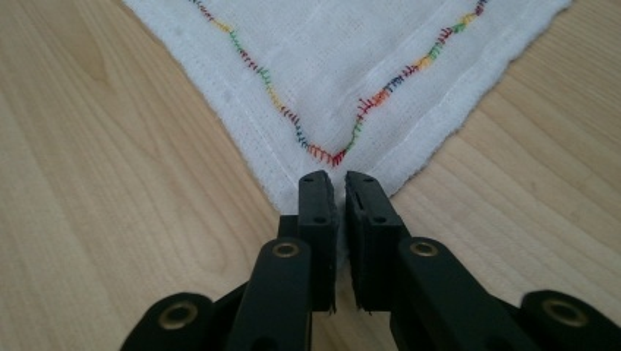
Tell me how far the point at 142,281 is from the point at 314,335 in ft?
0.198

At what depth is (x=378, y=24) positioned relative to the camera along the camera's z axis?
0.465 feet

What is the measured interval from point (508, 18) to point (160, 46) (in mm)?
163

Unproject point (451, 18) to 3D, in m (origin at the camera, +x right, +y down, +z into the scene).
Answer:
(0.065, -0.072, 0.144)

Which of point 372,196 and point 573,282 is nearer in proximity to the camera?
point 372,196

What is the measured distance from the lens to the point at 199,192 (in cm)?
12.0

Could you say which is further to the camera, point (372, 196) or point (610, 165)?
point (610, 165)

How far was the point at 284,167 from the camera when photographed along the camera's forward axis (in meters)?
0.103

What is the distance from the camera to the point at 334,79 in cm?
12.3

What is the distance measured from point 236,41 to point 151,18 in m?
0.054

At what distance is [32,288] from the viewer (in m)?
0.108

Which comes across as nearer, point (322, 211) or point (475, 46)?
point (322, 211)

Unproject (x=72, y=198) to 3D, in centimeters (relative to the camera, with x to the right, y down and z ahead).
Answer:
(-9.1, 0.9, 12.1)

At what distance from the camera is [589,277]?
4.12 inches

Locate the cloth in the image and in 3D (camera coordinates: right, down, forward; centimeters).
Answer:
[352,60], at (1.7, -4.7, 12.9)

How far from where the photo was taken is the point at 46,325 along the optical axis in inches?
4.04

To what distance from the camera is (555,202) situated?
11.5 cm
